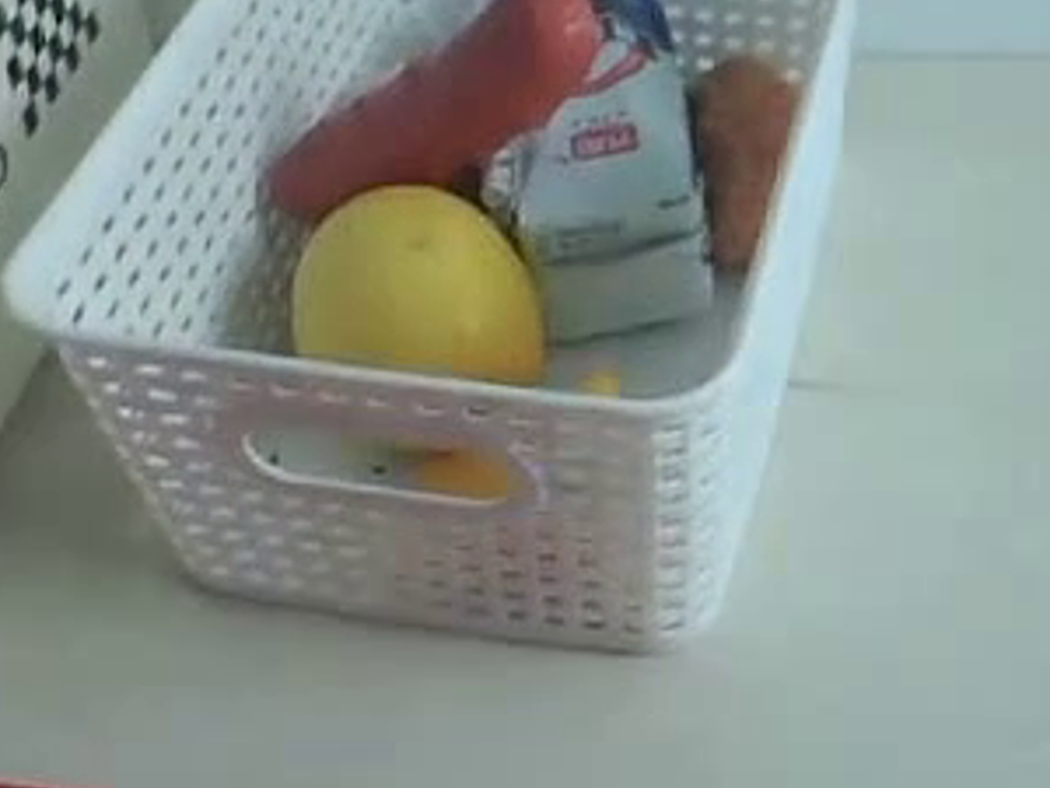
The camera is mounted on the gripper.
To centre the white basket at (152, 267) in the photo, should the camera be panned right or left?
left
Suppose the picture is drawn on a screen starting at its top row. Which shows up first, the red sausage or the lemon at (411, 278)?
the red sausage
